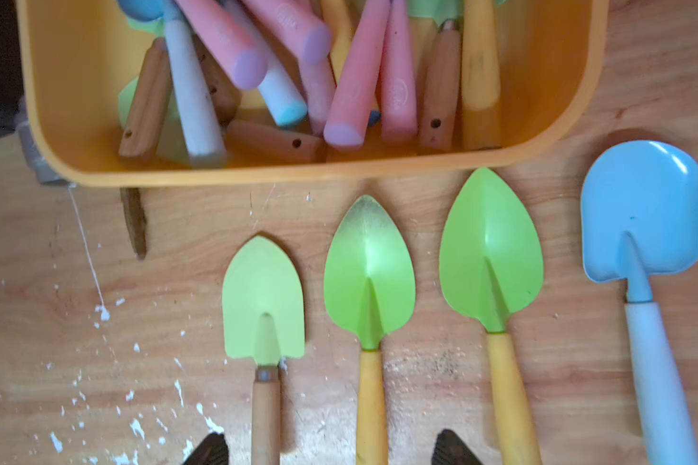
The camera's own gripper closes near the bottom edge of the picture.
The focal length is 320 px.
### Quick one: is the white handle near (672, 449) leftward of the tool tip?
No.

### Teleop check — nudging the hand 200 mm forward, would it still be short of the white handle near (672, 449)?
No.

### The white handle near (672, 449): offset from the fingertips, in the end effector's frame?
The gripper should go 21.9 cm to the right, 10.2 cm down and 7.5 cm forward.

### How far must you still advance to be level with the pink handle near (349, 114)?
14.8 cm along the approach axis.

